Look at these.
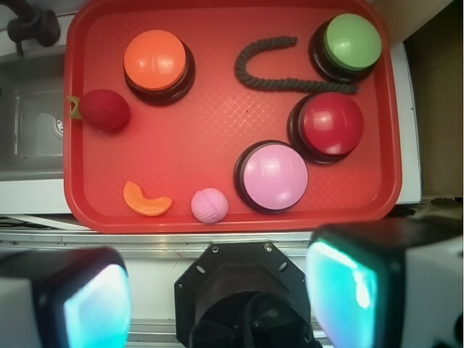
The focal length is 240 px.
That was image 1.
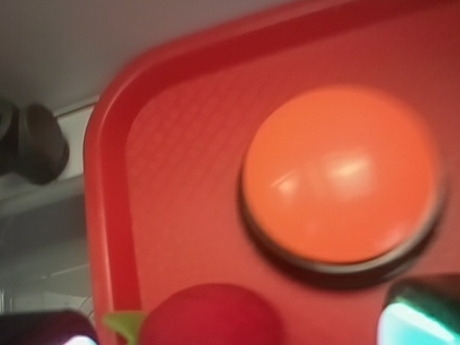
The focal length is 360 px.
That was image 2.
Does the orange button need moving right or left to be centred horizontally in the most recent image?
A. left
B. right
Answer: A
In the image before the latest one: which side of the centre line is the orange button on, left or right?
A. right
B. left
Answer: B
